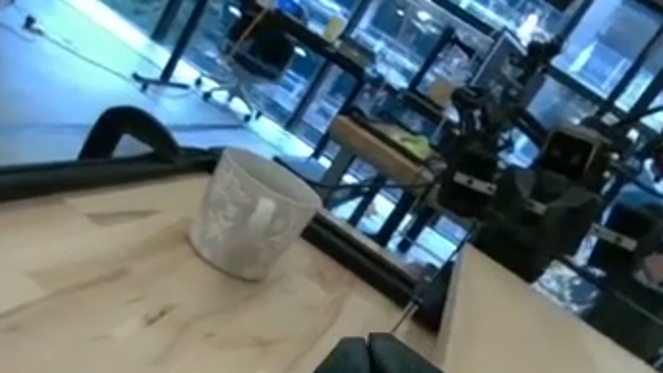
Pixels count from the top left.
shallower of the pale grey-white mug near (252, 213) and the point at (348, 39) = pale grey-white mug near (252, 213)
Distance (the pale grey-white mug near (252, 213), the point at (348, 39)) (feet) = 11.8
the point at (64, 33) range from camera (feet) = 12.6
farther one between the point at (10, 211) and the point at (41, 360) = point at (10, 211)
the point at (499, 151) depth value (feet) = 2.0
camera depth of the point at (12, 159) (feet) = 7.1
lens-to-point at (259, 109) distance (feet) = 13.2
